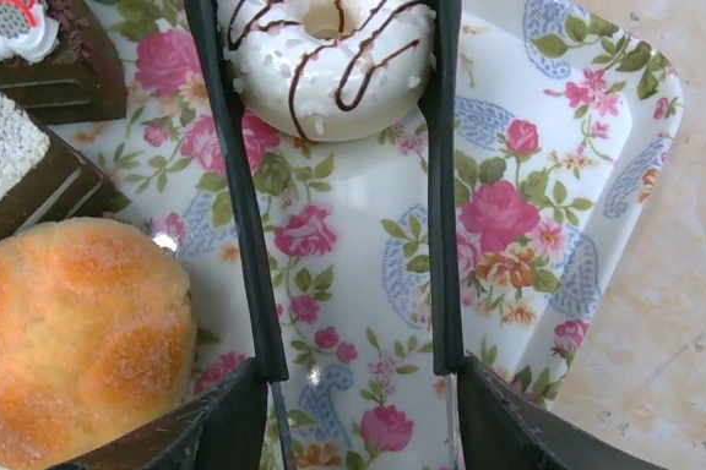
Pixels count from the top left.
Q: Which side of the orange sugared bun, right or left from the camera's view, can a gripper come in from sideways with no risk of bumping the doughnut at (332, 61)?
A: left
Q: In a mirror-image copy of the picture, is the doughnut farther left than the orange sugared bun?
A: yes
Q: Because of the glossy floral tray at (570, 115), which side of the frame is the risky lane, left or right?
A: right
